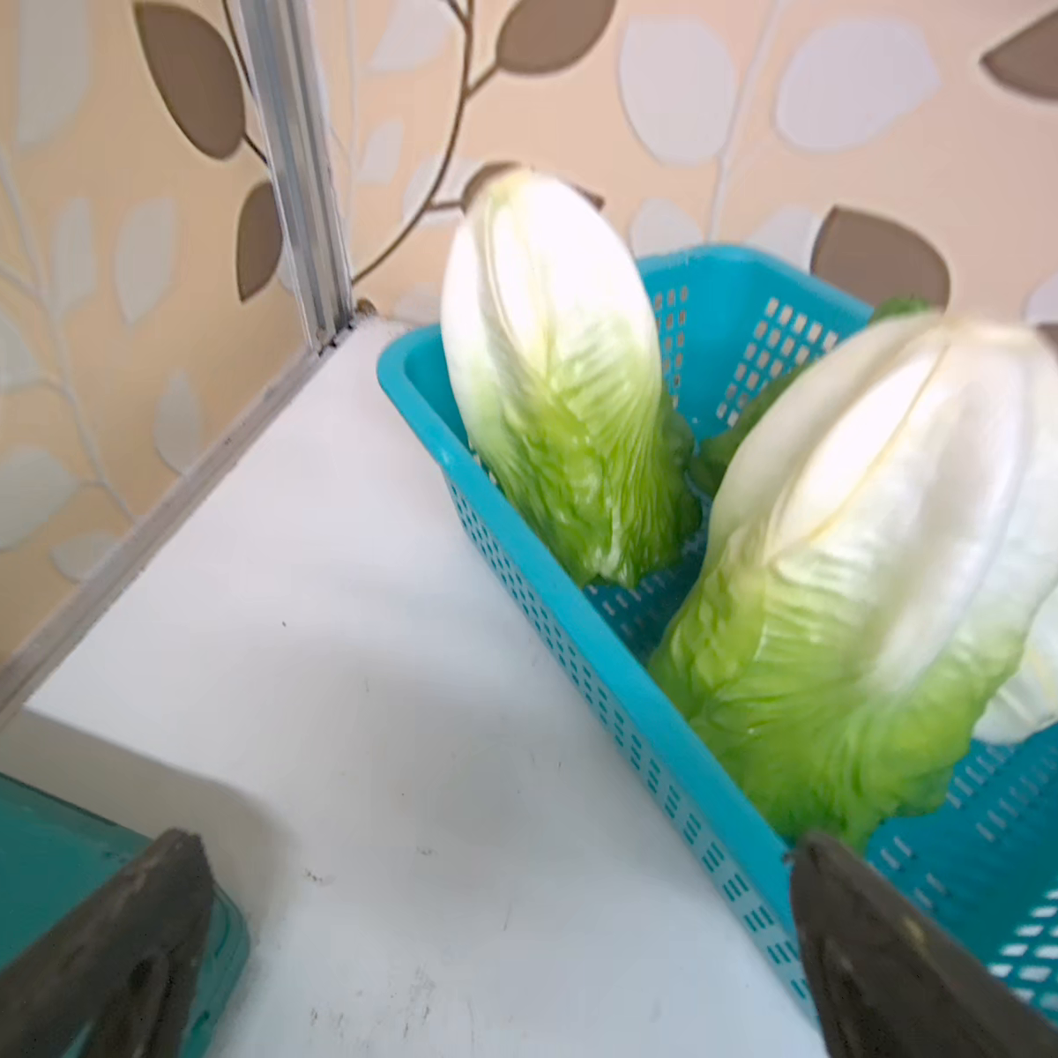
What's the actual width across the cabbage at x=549, y=332, in inches?
Answer:
roughly 3.7 inches
